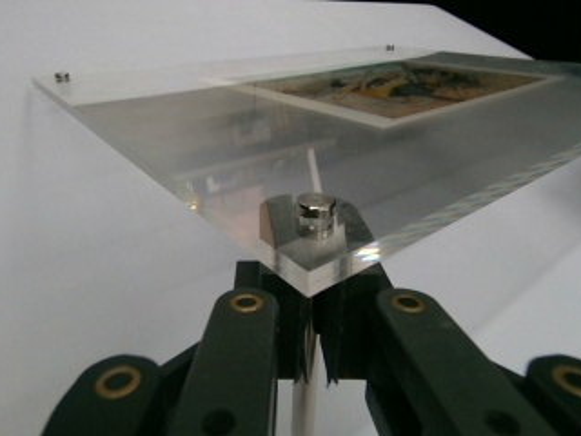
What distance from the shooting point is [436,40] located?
48.5cm

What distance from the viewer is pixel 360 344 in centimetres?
7.9

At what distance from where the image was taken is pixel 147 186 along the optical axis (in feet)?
0.65

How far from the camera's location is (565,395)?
0.191 feet

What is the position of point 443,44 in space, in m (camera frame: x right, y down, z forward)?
(0.181, -0.206, 0.479)

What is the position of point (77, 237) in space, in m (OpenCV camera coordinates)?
(-0.093, 0.008, 0.166)

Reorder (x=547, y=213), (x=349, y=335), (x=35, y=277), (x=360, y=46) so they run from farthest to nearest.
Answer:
(x=360, y=46) → (x=547, y=213) → (x=35, y=277) → (x=349, y=335)

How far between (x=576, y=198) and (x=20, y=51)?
40.2 cm

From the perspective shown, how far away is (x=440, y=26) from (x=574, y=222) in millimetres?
373

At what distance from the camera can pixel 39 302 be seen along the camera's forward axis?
0.14 metres

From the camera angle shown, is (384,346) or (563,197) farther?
(563,197)

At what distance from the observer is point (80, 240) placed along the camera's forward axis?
16.5cm

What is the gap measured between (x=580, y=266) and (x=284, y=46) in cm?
28.4

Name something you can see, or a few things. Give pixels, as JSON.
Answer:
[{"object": "silver screw cap", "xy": [315, 211]}, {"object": "metal standoff post", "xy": [302, 400]}]

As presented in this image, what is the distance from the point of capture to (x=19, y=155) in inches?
7.52

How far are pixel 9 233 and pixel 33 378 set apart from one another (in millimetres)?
68

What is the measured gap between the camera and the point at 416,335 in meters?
0.07

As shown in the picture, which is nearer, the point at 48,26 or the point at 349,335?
the point at 349,335
